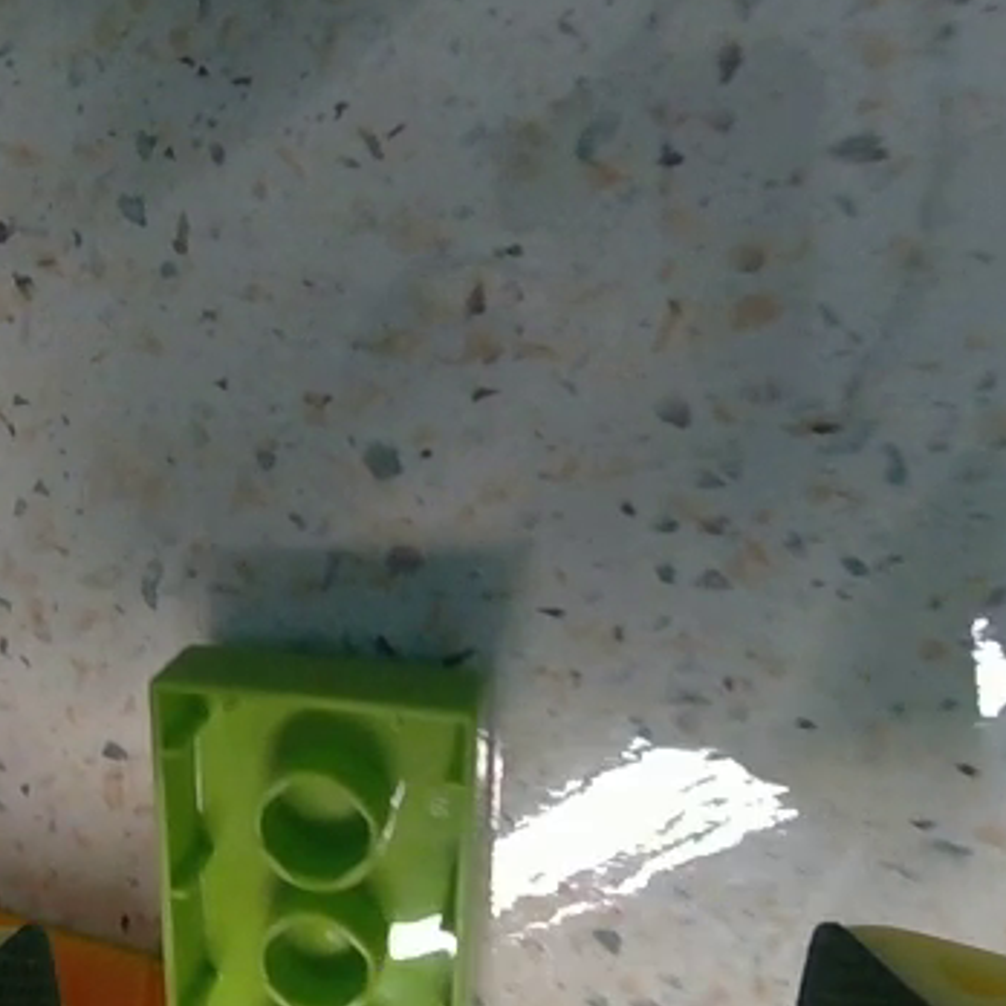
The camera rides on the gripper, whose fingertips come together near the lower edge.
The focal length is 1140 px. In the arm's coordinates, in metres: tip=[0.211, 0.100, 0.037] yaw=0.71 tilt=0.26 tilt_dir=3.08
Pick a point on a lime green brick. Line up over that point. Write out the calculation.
Lime green brick: pixel (322, 975)
Going straight down, the gripper lands at: (466, 860)
Gap right in the picture: about -0.015 m
Gap up in the picture: about -0.014 m
Picture right, in the arm's axes = (cos(yaw), sin(yaw)) = (cos(0.71), sin(0.71)) = (0.758, 0.652)
Picture up, in the arm's axes = (-sin(yaw), cos(yaw)) = (-0.652, 0.758)
Move = gap right * picture right + gap up * picture up = -0.015 * (0.758, 0.652) + (-0.014) * (-0.652, 0.758) = (-0.002, -0.020) m
Target = tip + move = (0.211, 0.100) + (-0.002, -0.020) = (0.209, 0.080) m
Length of the move = sqrt((-0.002)^2 + (-0.020)^2) = 0.02010 m
Lined up before the move (within 0.02 m)? 0.02010 >= 0.02, so no
